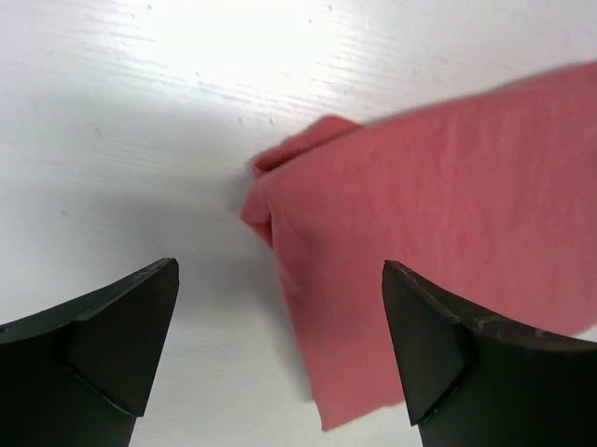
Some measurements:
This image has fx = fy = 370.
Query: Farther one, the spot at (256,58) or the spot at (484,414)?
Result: The spot at (256,58)
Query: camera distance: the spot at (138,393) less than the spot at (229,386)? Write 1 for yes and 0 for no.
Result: 1
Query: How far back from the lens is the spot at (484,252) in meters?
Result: 0.259 m
